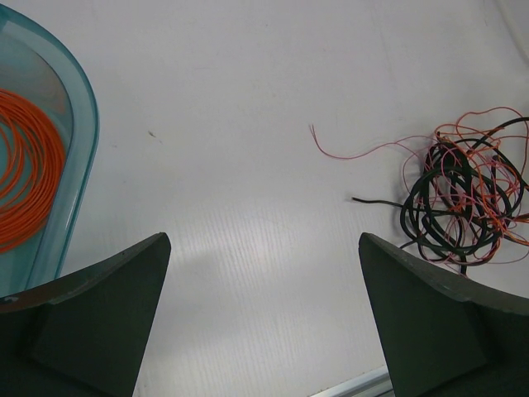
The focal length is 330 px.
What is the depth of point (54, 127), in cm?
26.6
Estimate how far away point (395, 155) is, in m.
0.391
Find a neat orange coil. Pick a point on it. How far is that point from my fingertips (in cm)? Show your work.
Where the fingertips would meet: at (262, 241), depth ≈ 14.9 cm
Neat orange coil: at (30, 178), depth ≈ 25.5 cm
Forward = object depth − fingertip depth = 25.5 − 14.9 = 10.6 cm
Right of the fingertips ≈ -18.6 cm
Down from the fingertips ≈ -3.7 cm
Total distance = √(forward² + right² + down²) = √(10.6² + (-18.6)² + (-3.7)²) = 21.7 cm
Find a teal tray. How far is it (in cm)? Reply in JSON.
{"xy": [39, 69], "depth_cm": 21.9}
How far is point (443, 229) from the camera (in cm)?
39.0
